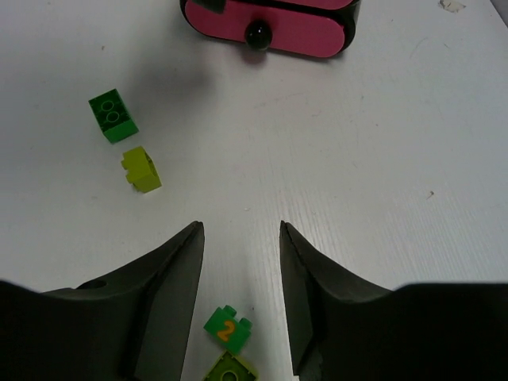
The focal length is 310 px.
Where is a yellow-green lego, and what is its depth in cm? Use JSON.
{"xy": [141, 175], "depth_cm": 28.2}
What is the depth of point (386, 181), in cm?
30.5
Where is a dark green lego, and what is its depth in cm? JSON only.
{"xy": [115, 122], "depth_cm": 31.5}
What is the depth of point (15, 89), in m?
0.361
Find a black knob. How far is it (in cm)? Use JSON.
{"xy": [258, 32], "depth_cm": 32.5}
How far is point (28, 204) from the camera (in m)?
0.307
